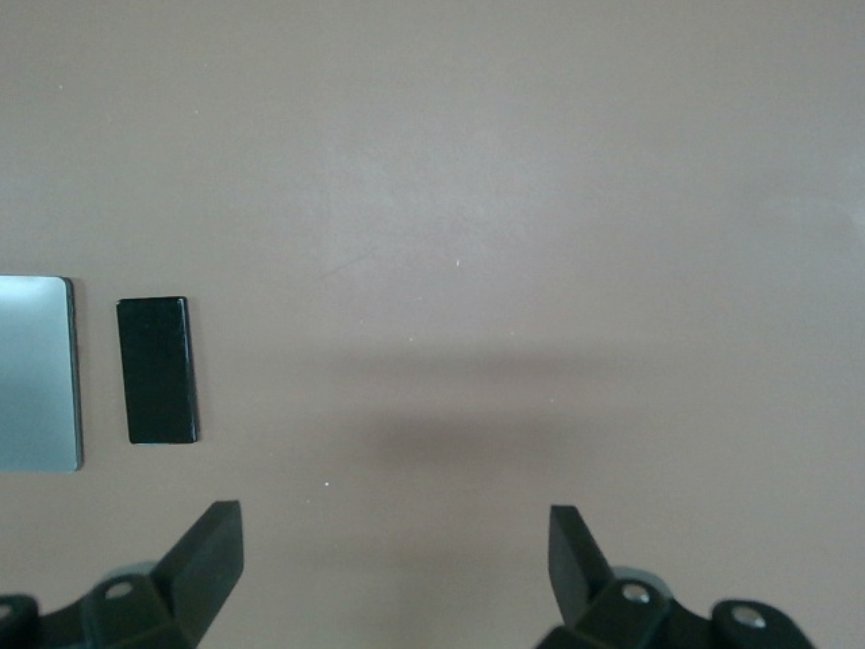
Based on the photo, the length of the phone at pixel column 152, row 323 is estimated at 154 millimetres.
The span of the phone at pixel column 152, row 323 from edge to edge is 75 millimetres.
